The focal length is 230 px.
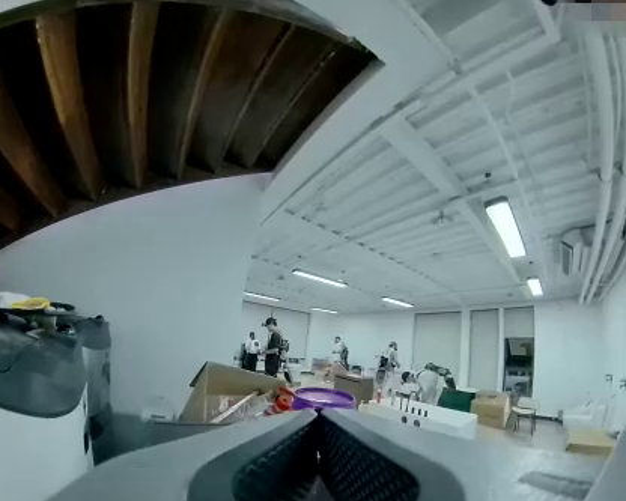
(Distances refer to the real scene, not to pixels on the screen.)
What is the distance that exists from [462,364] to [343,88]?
539.1 cm

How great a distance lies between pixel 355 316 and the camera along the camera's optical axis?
209.70 inches

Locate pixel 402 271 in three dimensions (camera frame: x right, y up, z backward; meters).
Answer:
(1.577, -0.339, -3.823)

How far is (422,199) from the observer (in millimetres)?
2242

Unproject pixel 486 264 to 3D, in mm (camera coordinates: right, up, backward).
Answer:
(2768, -113, -3091)

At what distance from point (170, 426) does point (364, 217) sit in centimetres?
265.8

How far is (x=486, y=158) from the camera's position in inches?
62.95

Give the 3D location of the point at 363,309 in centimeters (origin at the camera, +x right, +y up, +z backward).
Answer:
(121.1, -138.7, -520.2)

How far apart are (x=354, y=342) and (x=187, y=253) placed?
14.866ft

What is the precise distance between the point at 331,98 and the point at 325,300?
13.322 feet

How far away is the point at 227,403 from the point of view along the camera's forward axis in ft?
3.414

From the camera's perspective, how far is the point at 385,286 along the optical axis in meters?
4.548

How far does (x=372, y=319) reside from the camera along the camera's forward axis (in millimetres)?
5172

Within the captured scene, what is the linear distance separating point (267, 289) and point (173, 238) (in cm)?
324.9

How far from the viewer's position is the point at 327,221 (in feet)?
9.644

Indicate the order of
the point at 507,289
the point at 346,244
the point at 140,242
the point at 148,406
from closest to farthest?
the point at 148,406 < the point at 140,242 < the point at 346,244 < the point at 507,289

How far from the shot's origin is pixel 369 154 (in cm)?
188.0

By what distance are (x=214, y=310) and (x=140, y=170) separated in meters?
1.054

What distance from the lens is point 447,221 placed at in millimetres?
1825

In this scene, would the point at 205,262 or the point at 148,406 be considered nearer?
the point at 148,406

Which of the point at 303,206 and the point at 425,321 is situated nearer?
the point at 303,206

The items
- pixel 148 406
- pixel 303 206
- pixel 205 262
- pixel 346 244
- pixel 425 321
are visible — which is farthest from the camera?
pixel 425 321

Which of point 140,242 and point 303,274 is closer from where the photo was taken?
point 140,242
